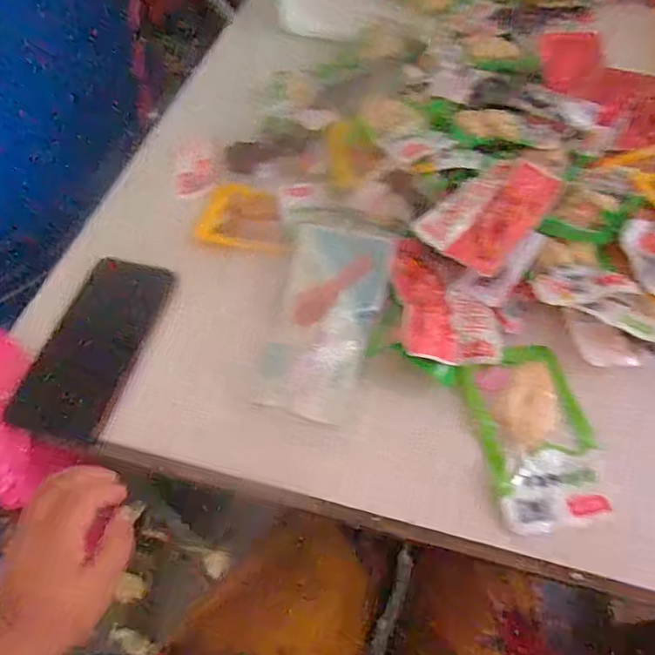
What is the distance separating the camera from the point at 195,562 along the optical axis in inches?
14.82

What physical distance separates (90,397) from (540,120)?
486 mm

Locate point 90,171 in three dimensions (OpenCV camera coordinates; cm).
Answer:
(-35.6, -23.5, 79.4)

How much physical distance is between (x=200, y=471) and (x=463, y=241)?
0.28 meters

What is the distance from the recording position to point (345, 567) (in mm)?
428

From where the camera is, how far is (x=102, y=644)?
0.33m

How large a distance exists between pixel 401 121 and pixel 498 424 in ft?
0.99

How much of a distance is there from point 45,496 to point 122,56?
674 millimetres

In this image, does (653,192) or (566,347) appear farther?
(653,192)

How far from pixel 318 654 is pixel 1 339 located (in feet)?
1.16

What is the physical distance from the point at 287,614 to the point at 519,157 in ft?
1.46

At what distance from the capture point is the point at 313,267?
1.493ft

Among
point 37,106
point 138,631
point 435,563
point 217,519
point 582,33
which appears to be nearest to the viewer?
point 138,631

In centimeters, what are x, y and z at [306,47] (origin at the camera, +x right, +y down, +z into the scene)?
(-2.7, -35.2, 66.6)

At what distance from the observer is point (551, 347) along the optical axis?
42.3 cm

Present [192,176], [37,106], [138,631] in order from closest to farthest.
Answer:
1. [138,631]
2. [192,176]
3. [37,106]

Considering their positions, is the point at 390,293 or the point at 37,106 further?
the point at 37,106

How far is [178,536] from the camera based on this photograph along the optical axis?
1.220ft

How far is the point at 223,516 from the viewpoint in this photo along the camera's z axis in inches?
15.43

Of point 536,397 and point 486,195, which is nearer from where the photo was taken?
point 536,397

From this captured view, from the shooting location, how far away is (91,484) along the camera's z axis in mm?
345

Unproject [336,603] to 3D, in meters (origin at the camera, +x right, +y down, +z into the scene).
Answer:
(0.007, 0.218, 0.418)

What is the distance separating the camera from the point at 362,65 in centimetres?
57.6
